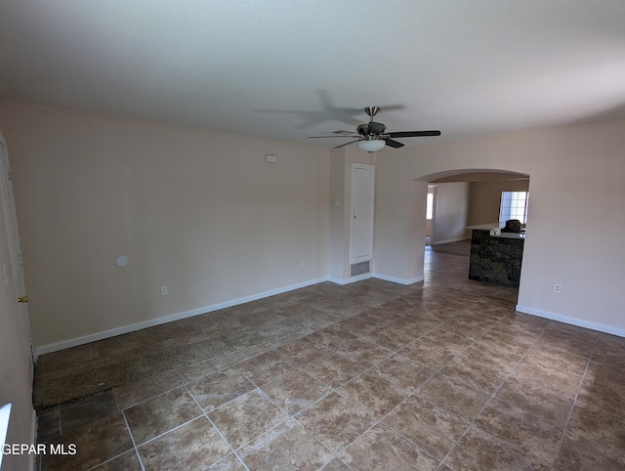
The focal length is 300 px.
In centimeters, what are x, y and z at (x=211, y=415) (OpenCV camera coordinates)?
(-74, 131, 217)

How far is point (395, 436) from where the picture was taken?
1978mm

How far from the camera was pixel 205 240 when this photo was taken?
4.03 metres

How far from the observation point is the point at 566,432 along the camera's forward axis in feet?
6.62

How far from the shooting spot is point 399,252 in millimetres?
5484

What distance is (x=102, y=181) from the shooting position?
322 centimetres

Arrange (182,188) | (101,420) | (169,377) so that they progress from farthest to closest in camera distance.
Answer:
(182,188) > (169,377) > (101,420)

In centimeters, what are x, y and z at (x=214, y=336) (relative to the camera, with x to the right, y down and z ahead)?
(-113, 116, 343)

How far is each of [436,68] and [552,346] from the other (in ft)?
10.3

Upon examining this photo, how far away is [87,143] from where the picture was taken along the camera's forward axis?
122 inches

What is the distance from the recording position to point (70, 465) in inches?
69.2

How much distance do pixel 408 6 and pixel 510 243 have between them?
5.05 m

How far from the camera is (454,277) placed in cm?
602

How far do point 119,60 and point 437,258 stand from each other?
303 inches

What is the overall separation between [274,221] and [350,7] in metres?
3.53

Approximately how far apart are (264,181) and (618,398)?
4414 mm

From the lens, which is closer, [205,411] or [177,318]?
[205,411]

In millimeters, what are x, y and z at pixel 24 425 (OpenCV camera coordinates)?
(-1648, 1088, 1705)

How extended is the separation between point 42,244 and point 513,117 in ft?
16.7

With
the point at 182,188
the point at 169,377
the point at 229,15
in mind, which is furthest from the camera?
the point at 182,188

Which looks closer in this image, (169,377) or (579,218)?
(169,377)

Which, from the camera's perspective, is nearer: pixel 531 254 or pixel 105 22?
pixel 105 22

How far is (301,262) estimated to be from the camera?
524 cm
